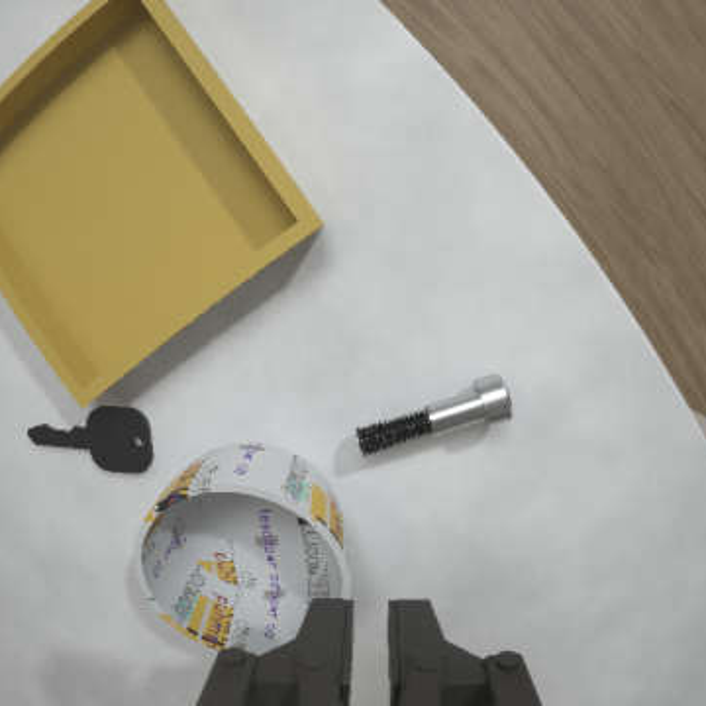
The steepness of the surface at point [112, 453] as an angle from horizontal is 0 deg.
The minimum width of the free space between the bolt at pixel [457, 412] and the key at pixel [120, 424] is 68 mm.
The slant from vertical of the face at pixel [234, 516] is 90 deg.
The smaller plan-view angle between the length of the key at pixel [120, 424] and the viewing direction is 89 deg.
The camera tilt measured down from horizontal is 76 deg.
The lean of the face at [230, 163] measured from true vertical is 90 deg.
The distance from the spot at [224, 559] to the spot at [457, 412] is 98 mm.
